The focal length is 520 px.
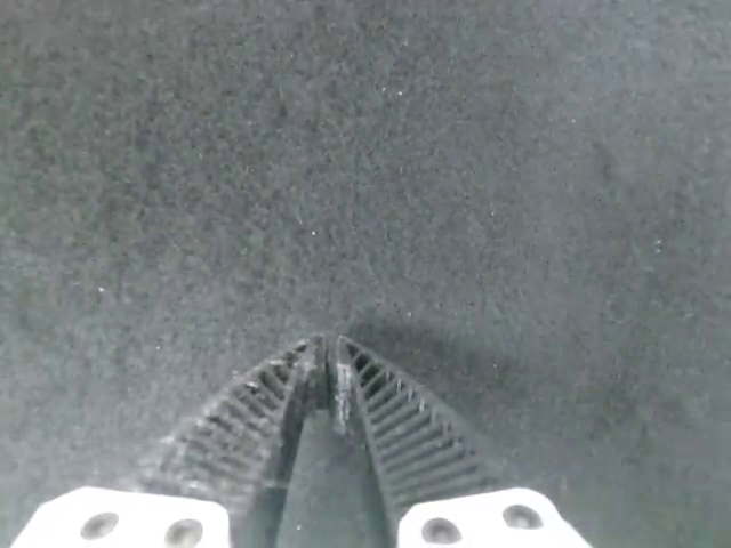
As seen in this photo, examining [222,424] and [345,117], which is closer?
[222,424]

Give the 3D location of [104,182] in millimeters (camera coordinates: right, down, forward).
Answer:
(-67, -22, 137)

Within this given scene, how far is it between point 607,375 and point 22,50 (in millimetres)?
182

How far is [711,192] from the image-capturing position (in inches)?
5.88

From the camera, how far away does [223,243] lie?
0.14 meters

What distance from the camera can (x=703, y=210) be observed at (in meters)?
0.15

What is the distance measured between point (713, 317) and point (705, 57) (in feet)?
0.25

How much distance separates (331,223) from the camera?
0.463 feet

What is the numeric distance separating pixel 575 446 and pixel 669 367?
0.04 m

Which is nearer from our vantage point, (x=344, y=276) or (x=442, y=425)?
(x=442, y=425)

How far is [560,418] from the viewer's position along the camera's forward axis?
0.14 metres

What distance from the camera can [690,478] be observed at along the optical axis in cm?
14.7

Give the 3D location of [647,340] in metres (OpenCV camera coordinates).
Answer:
(0.081, 0.021, 0.146)

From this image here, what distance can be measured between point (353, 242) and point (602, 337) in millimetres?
74

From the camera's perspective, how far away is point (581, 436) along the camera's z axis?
0.14 m

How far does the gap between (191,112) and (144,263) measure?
42 millimetres

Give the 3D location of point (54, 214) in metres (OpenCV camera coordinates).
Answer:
(-0.079, -0.014, 0.135)

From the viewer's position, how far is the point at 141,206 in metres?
0.14

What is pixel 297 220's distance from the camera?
14.0 centimetres

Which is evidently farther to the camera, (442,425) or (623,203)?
(623,203)

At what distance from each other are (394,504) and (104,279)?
0.10m
